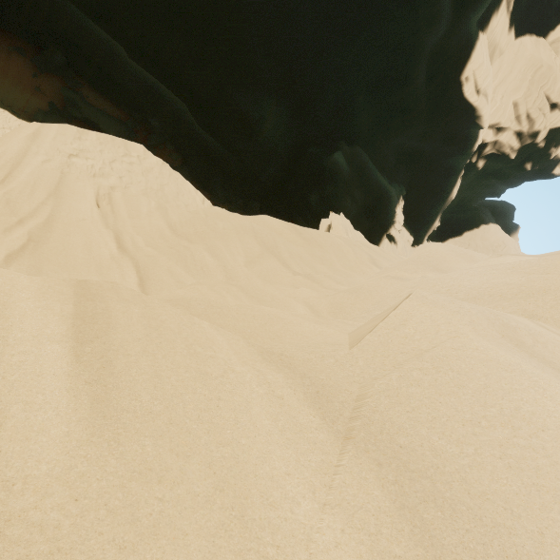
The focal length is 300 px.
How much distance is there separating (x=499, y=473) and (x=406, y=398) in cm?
61

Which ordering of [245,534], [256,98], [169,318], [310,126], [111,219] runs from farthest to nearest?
[310,126] → [256,98] → [111,219] → [169,318] → [245,534]

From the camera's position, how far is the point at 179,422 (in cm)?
184

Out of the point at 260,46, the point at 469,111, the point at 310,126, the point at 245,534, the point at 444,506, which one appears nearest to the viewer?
the point at 245,534

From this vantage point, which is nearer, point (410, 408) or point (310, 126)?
point (410, 408)

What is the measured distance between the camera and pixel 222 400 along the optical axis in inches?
80.2

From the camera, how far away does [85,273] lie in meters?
6.15

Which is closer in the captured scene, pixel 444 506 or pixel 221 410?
pixel 444 506

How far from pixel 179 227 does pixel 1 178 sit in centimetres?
474

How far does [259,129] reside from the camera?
25.6 m

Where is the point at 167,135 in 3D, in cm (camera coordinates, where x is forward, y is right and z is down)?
(2634, -961, -1234)

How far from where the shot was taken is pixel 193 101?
22.8 m

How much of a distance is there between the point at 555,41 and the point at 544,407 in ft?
209

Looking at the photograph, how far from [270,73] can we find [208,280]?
997 inches

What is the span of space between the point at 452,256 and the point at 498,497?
613cm

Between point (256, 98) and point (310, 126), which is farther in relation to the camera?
point (310, 126)

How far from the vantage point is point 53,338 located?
2.23 meters

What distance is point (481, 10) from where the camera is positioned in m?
29.3

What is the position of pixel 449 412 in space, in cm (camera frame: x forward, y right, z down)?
(203, 114, 89)

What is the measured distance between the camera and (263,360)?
2546mm

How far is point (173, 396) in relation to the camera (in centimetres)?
202

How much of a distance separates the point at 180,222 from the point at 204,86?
1756 cm

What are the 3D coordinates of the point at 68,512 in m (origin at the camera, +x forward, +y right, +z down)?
(1.34, -0.95, 1.05)
